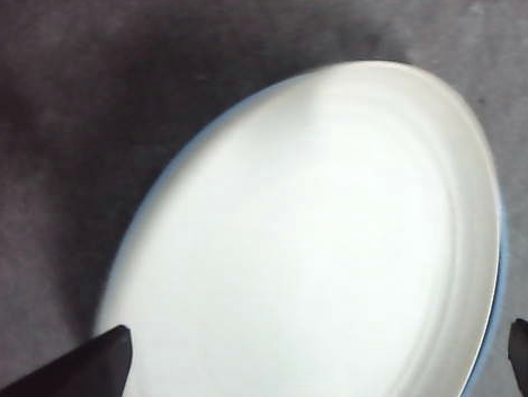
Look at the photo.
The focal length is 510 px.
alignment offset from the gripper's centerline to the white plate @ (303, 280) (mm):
left: 10 and down: 37
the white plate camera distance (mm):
229
